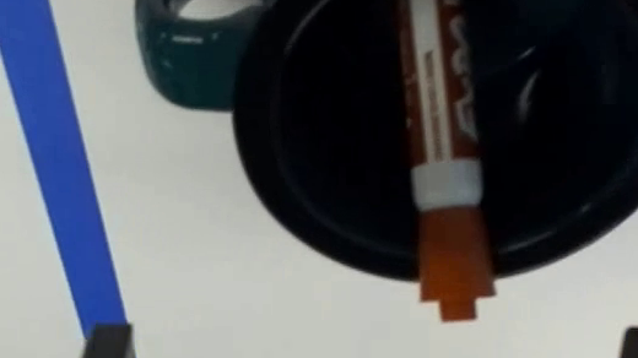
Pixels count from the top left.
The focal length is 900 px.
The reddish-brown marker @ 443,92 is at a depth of 9.2 inches.
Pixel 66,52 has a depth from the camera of 12.4 inches.
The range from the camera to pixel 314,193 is 9.3 inches.
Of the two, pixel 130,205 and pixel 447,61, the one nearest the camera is pixel 447,61.
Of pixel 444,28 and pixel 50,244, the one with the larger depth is pixel 50,244.
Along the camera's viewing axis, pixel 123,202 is 14.1 inches out.
